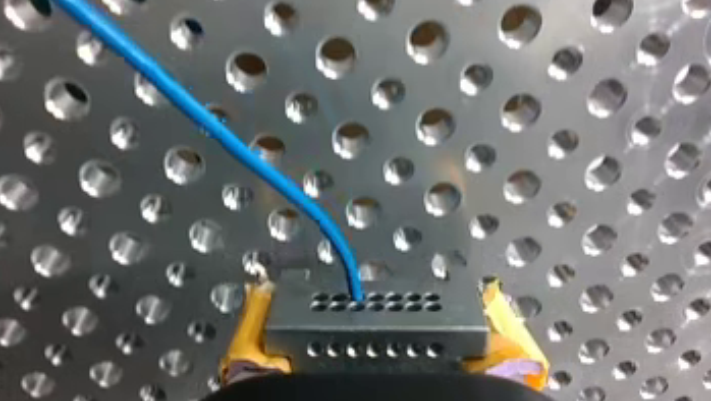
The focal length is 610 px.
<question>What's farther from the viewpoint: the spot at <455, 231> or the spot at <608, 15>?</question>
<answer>The spot at <455, 231> is the farther one.</answer>
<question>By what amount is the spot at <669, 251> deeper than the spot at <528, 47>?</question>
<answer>Approximately 2.8cm.</answer>
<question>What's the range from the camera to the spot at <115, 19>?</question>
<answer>13.0cm, roughly.</answer>
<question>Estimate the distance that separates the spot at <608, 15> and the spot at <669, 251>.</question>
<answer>It's about 6.9cm.</answer>
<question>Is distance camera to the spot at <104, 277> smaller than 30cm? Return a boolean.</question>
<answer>true</answer>
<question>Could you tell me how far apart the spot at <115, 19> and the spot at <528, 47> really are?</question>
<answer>It comes to 8.9cm.</answer>
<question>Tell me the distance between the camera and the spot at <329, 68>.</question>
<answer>Roughly 13.8cm.</answer>
